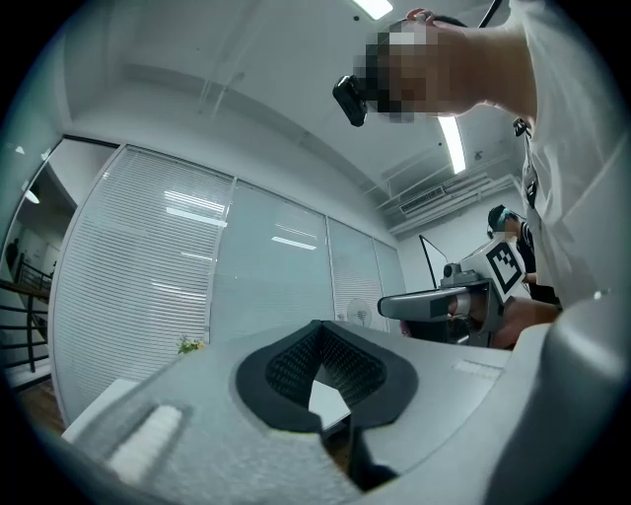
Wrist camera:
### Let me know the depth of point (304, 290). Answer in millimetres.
Approximately 1256 millimetres

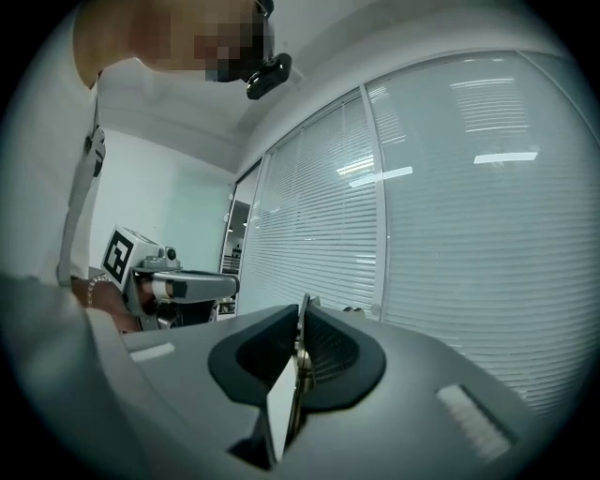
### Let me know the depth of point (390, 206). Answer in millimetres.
Approximately 435 millimetres

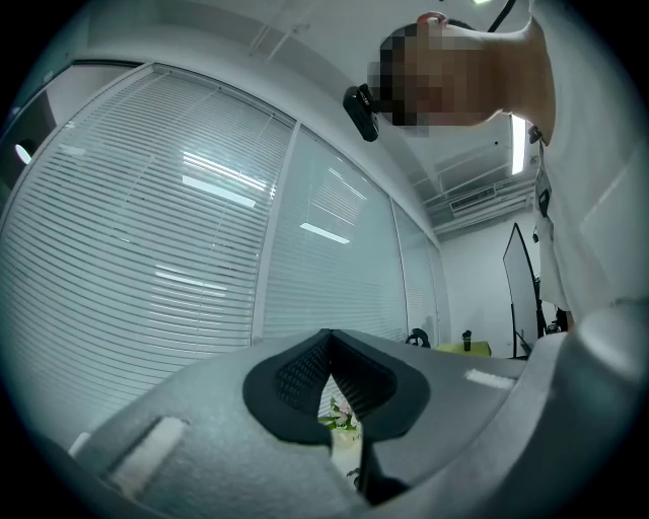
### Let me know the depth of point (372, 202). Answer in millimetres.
Approximately 1138 millimetres

